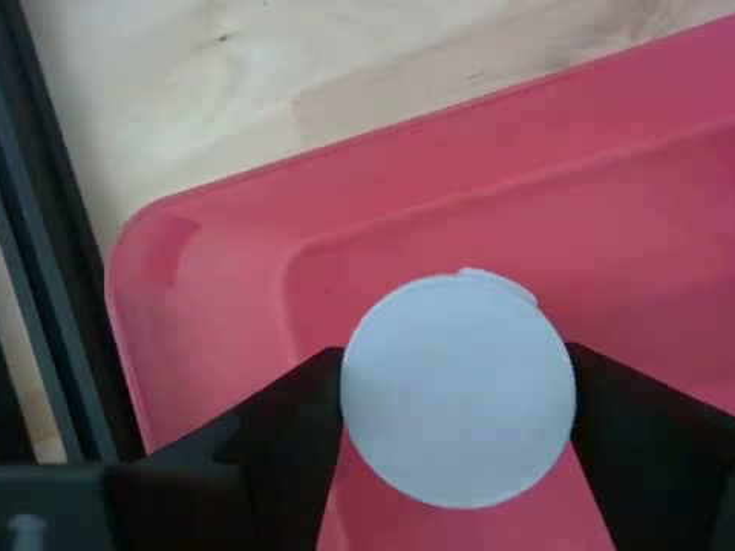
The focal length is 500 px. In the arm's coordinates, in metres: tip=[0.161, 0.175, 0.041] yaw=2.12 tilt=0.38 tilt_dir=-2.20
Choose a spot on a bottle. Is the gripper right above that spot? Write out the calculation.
Bottle: pixel (455, 387)
Where the gripper would land: (448, 366)
Offset right in the image ≈ 0.002 m
Offset up in the image ≈ -0.001 m
Image right, in the arm's axes = (cos(yaw), sin(yaw)) = (cos(2.12), sin(2.12)) = (-0.522, 0.853)
Image up, in the arm's axes = (-sin(yaw), cos(yaw)) = (-0.853, -0.522)
Move = offset right × image right + offset up × image up = 0.002 × (-0.522, 0.853) + (-0.001) × (-0.853, -0.522) = (0.000, 0.002) m
Goal = tip + move = (0.161, 0.175) + (0.000, 0.002) = (0.161, 0.177) m
Length of the move = √(0.000² + 0.002²) = 0.002 m
Lined up (within 0.02 m)? 0.002 < 0.02, so yes
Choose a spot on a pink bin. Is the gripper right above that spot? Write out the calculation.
Pink bin: pixel (705, 199)
Where the gripper would land: (448, 366)
Offset right in the image ≈ 0.075 m
Offset up in the image ≈ 0.043 m
Image right, in the arm's axes = (cos(yaw), sin(yaw)) = (cos(2.12), sin(2.12)) = (-0.522, 0.853)
Image up, in the arm's axes = (-sin(yaw), cos(yaw)) = (-0.853, -0.522)
Move = offset right × image right + offset up × image up = 0.075 × (-0.522, 0.853) + 0.043 × (-0.853, -0.522) = (-0.076, 0.042) m
Goal = tip + move = (0.161, 0.175) + (-0.076, 0.042) = (0.085, 0.217) m
Length of the move = √((-0.076)² + 0.042²) = 0.087 m
Lined up (within 0.02 m)? 0.087 ≥ 0.02, so no
